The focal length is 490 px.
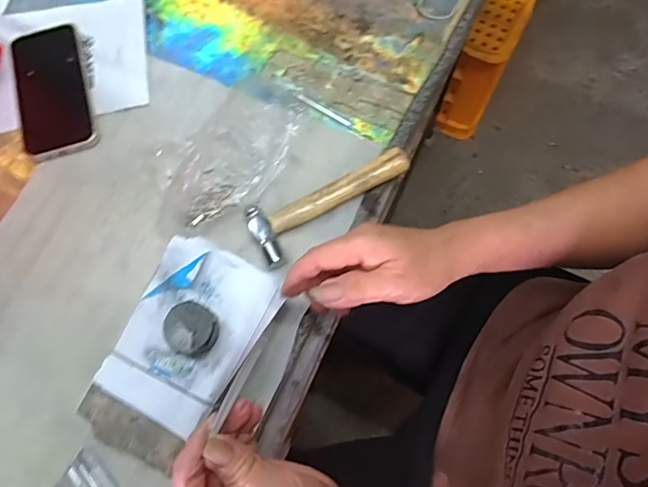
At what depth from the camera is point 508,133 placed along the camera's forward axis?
1.038 meters

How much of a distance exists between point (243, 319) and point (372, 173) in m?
0.172

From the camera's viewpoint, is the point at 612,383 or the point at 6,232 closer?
the point at 612,383

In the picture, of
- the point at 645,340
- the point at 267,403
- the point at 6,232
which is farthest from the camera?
the point at 6,232

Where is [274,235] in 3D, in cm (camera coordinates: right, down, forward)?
(-4.5, -0.7, 43.9)

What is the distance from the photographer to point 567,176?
1004 mm

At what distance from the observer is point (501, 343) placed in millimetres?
429

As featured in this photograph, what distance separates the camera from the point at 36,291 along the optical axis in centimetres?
43.7

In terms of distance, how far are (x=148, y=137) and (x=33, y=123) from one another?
0.115m

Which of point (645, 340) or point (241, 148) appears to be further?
point (241, 148)

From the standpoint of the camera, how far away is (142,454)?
0.363m

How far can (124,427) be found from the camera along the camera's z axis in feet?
1.211

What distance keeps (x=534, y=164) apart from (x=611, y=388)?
84.1 cm

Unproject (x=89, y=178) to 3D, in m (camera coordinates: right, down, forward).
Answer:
(-0.224, -0.062, 0.468)

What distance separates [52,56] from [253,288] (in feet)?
1.094

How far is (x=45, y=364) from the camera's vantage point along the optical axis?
0.419m

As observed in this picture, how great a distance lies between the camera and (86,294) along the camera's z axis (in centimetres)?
43.6

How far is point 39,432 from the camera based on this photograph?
1.314ft

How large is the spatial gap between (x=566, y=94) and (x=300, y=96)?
805 millimetres

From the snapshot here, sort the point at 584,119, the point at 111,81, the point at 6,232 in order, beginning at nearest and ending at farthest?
the point at 6,232 → the point at 111,81 → the point at 584,119

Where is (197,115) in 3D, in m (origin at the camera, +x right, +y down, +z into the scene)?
(-0.125, -0.126, 0.482)

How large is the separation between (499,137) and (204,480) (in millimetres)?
952

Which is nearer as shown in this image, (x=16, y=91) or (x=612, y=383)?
(x=612, y=383)
